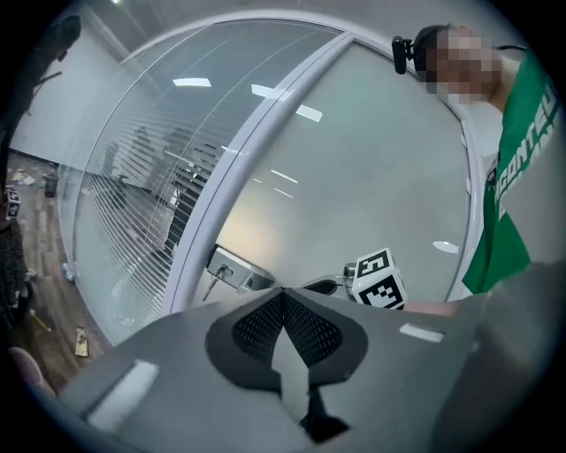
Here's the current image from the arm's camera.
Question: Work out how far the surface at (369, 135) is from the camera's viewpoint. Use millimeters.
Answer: 315

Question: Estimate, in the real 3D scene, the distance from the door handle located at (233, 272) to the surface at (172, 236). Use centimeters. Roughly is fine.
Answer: 20

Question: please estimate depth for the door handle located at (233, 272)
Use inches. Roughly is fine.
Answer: 12

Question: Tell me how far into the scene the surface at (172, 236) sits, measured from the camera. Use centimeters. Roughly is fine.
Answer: 31

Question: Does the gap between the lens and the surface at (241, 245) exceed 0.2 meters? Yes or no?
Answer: Yes

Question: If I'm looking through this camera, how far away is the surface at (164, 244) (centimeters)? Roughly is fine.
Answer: 30

